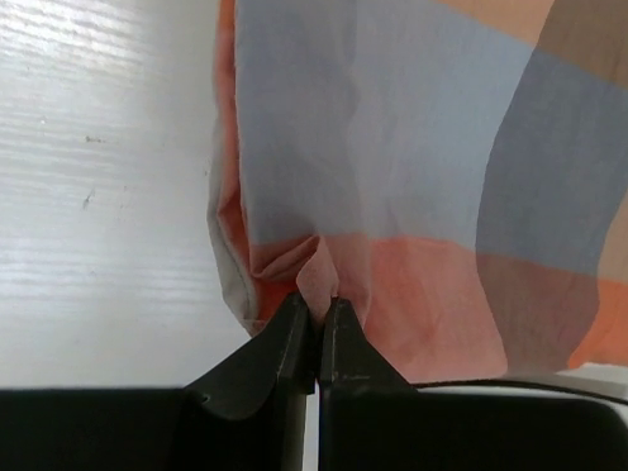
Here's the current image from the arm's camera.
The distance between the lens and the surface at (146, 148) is 0.21 m.
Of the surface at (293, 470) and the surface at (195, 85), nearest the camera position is the surface at (293, 470).
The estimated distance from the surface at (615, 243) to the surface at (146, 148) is 0.26 m.
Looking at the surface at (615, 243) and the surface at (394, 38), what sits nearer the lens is the surface at (394, 38).
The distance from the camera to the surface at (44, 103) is 0.20 m.
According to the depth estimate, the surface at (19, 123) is 0.20 m from the camera.
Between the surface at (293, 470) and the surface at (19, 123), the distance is 0.18 m.
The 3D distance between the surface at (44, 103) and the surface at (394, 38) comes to 0.14 m.
